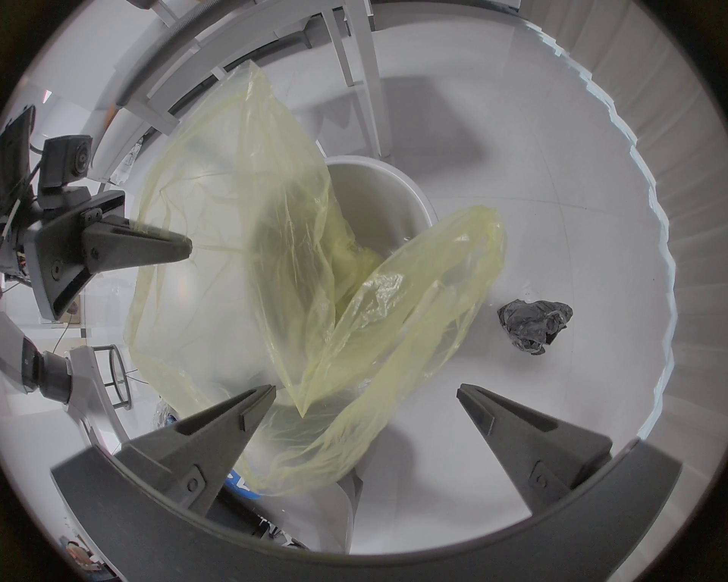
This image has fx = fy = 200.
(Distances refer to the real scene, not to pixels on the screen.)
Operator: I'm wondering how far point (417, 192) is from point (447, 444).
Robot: Around 0.529 meters, point to point.
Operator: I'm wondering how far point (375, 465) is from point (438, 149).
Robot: Around 0.830 meters, point to point.
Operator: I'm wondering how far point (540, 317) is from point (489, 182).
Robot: Around 0.341 meters, point to point.
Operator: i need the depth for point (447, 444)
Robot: About 0.377 meters.
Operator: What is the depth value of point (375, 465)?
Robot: Estimated at 0.406 meters.
